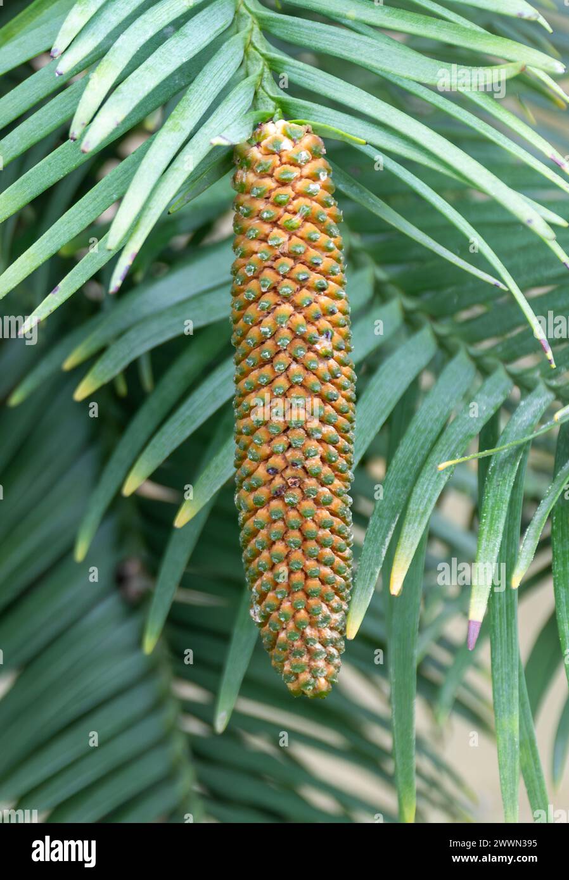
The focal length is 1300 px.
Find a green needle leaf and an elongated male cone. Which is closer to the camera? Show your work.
Green needle leaf: pixel (236, 665), depth ~ 27.1 cm
Elongated male cone: pixel (294, 402), depth ~ 20.6 cm
Comparison: 20.6 < 27.1
Closer: elongated male cone
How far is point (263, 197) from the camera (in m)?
0.21
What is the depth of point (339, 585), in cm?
21.0
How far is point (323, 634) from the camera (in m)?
0.21
